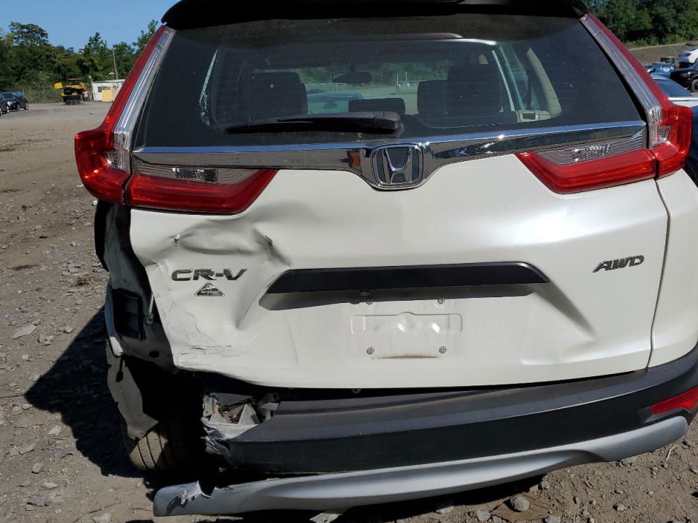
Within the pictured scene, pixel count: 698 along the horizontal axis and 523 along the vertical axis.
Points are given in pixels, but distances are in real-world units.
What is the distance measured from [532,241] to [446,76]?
0.64 meters

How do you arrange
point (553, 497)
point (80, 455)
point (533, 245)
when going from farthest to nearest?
1. point (80, 455)
2. point (553, 497)
3. point (533, 245)

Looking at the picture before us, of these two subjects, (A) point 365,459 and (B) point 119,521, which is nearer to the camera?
(A) point 365,459

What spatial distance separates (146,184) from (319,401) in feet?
2.68

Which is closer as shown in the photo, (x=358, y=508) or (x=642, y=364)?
(x=642, y=364)

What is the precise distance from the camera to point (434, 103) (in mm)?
2076

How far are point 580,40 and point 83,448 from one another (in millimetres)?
2722

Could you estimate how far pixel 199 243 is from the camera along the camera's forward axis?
197 cm

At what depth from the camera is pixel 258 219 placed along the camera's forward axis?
1.92 metres

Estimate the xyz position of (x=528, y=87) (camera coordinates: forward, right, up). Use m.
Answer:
(2.30, 0.62, 0.60)

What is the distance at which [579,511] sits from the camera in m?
2.53

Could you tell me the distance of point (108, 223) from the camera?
2.18m

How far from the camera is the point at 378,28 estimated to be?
7.00 feet

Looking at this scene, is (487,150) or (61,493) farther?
(61,493)

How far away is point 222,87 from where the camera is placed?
2111 mm

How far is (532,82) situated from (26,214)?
7998 mm

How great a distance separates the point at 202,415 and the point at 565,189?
1.30 meters

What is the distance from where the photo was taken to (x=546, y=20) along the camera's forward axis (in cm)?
217

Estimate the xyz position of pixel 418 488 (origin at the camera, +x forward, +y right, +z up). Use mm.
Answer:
(1941, 199, -644)

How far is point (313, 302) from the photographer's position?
1.95 m

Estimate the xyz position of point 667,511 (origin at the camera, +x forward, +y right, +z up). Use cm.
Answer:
(249, 118, -92)

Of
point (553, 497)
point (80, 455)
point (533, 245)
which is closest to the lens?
point (533, 245)

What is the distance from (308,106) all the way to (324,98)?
0.09 meters
